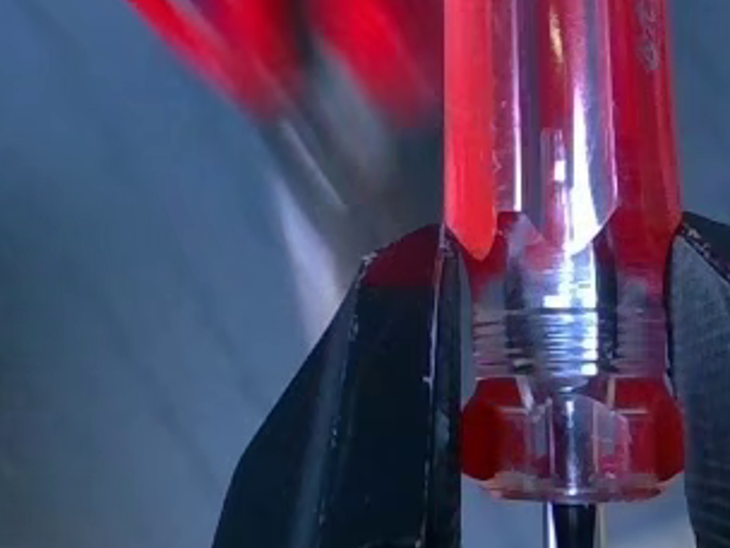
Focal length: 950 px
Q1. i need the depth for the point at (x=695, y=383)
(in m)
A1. 0.089

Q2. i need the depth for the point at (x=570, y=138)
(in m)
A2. 0.096

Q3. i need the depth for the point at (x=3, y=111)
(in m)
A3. 0.249

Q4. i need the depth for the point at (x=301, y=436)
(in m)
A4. 0.071

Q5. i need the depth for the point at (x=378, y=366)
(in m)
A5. 0.075

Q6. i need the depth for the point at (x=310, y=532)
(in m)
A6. 0.064

